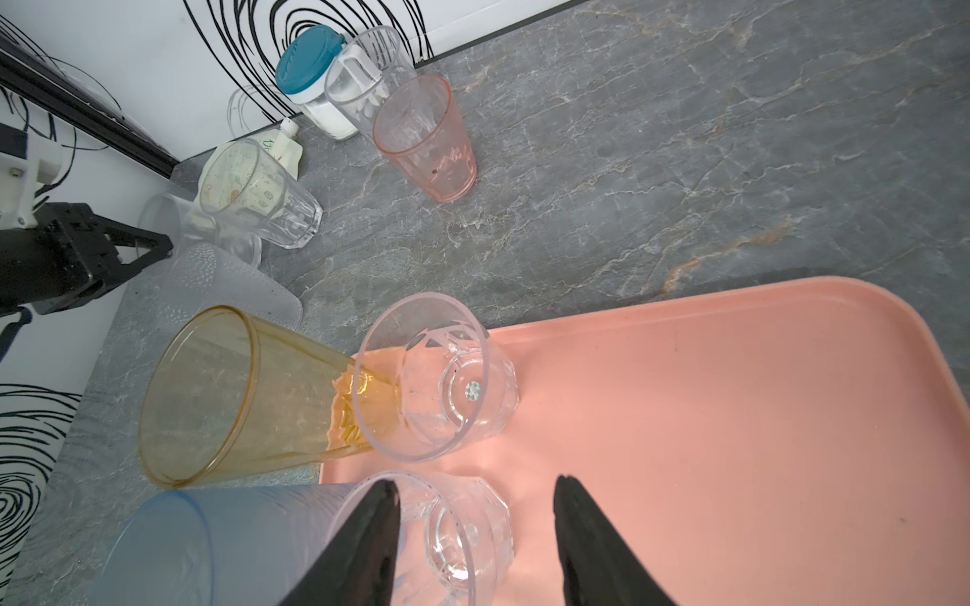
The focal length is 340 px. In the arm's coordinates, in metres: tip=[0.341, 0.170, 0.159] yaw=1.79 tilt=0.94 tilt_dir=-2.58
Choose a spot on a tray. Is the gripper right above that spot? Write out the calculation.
Tray: at (734, 419)
Going straight down, the gripper lands at: (565, 469)
Error right in the picture ≈ 0.098 m
Error up in the picture ≈ 0.025 m
Picture right, in the arm's axes = (cos(yaw), sin(yaw)) = (cos(1.79), sin(1.79)) = (-0.217, 0.976)
Picture up, in the arm's axes = (-sin(yaw), cos(yaw)) = (-0.976, -0.217)
Move = error right × picture right + error up × picture up = 0.098 × (-0.217, 0.976) + 0.025 × (-0.976, -0.217) = (-0.046, 0.090) m
Goal = tip + move = (0.341, 0.170) + (-0.046, 0.090) = (0.295, 0.260) m
Length of the move = √((-0.046)² + 0.090²) = 0.101 m
Lined up (within 0.02 m)? 0.101 ≥ 0.02, so no
